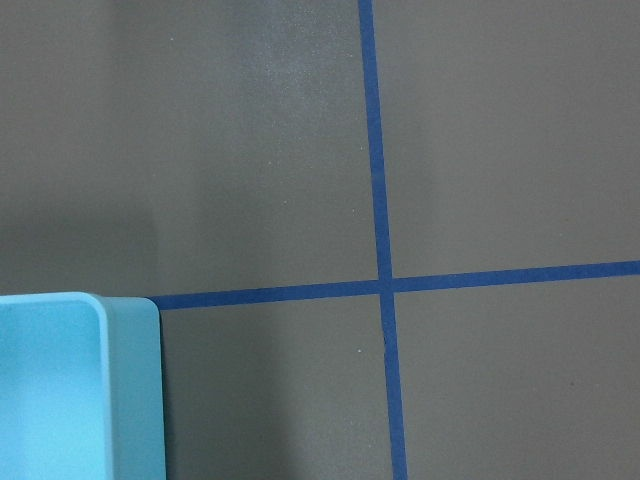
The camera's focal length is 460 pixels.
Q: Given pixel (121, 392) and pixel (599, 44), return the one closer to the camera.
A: Pixel (121, 392)
